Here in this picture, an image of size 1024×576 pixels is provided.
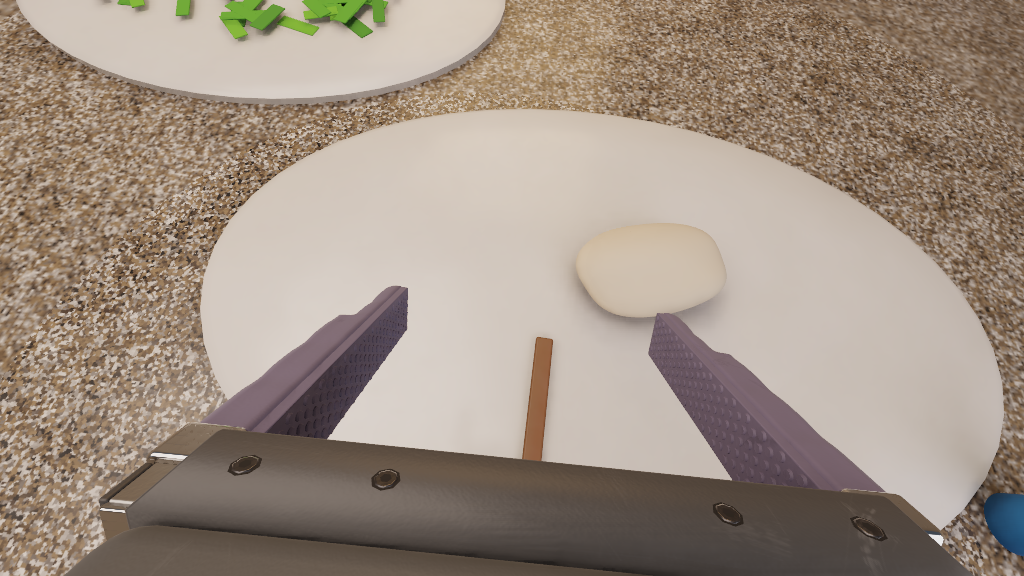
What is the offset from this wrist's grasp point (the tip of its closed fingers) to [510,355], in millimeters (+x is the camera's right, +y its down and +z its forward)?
(-11, 67, 283)

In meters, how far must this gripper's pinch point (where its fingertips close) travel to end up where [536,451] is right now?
0.288

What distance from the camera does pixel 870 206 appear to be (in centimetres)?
64.5

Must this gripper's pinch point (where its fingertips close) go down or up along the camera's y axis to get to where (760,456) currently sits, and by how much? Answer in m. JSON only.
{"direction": "down", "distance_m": 0.031}

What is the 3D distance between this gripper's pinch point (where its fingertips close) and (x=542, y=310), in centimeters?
31.0

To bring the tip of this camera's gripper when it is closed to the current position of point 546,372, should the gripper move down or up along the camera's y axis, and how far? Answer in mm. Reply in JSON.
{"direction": "down", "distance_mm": 85}

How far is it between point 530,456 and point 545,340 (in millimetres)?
135

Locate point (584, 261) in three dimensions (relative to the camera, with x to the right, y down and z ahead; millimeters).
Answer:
(91, -33, 492)

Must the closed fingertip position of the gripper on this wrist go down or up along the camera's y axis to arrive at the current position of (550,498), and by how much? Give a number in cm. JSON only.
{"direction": "down", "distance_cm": 1.8}

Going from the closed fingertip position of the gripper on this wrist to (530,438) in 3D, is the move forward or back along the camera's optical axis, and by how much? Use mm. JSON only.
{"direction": "forward", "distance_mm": 239}

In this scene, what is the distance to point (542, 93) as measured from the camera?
700 mm

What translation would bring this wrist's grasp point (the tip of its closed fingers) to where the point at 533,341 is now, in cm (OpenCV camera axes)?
(1.8, 5.0, 29.2)

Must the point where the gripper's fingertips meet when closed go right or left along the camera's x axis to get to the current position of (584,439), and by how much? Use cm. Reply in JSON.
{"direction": "right", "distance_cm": 7.5}

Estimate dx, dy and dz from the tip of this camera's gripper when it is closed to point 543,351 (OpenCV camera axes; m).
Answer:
(0.029, 0.061, 0.279)

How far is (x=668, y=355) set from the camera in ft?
0.600

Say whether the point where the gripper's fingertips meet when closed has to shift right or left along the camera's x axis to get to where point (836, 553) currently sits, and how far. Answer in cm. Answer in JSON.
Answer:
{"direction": "right", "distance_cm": 4.1}

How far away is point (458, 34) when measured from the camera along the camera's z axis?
717mm

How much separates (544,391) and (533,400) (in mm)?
17

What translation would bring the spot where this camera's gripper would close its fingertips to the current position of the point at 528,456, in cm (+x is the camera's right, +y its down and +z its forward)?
(0.9, 17.0, 23.2)

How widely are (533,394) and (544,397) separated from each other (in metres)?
0.013
